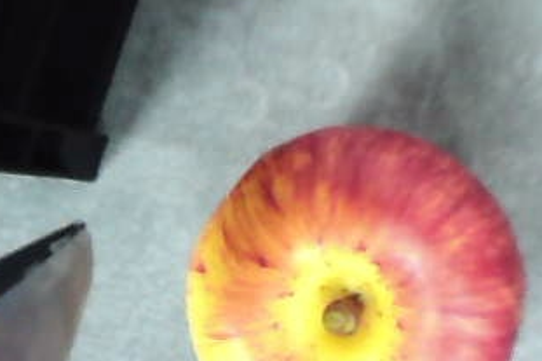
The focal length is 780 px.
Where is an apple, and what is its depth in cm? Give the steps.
Pixel: (356, 274)
Opposite edges: (198, 243), (511, 347)
Size in the image = √((511 − 198)² + (347 − 243)²) = 330 px
True size ≈ 6.5 cm
Depth = focal length × true size ÷ size in the image = 780 × 6.5 ÷ 330 = 15.4 cm
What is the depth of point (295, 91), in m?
0.225
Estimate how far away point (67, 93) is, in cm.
21.1
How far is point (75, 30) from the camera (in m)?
0.208
